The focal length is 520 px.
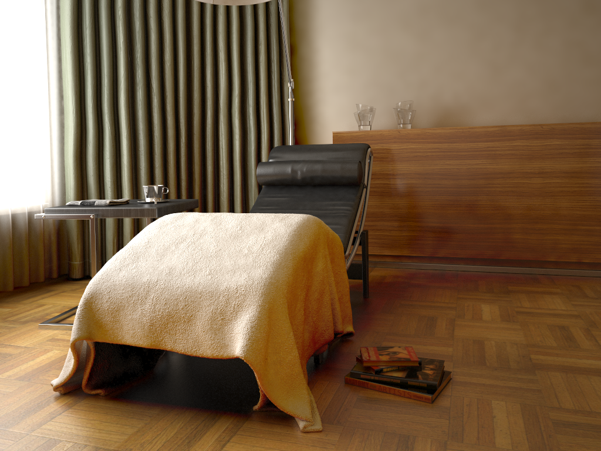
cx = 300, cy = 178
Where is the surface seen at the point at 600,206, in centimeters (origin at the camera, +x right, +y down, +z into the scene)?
(173, 16, 298)

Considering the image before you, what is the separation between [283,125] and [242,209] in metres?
0.68

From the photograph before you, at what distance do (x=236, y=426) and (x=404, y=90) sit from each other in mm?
2838

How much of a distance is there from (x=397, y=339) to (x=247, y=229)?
2.57ft

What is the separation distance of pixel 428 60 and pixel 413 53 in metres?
0.12

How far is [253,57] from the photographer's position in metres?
3.63

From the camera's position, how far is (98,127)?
10.6 feet

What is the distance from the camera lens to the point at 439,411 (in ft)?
4.70

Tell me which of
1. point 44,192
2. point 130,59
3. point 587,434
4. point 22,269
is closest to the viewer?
point 587,434

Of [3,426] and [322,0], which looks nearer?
[3,426]

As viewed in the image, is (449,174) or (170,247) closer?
(170,247)

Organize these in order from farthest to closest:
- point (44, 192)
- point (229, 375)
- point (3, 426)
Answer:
point (44, 192)
point (229, 375)
point (3, 426)

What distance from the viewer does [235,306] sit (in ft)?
4.57

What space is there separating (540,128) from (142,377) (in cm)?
255

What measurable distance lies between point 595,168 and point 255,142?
2125mm

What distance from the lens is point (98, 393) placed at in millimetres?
1572

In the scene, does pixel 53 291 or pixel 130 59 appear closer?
pixel 53 291

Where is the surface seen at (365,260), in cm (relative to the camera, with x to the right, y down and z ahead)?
(33, 41, 262)

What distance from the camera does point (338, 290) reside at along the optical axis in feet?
6.57

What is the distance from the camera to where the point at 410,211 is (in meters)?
3.31

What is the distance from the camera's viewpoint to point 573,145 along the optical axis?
9.89 ft

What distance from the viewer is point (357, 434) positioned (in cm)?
132

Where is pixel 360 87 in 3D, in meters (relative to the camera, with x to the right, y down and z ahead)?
(0.44, -0.68, 3.83)
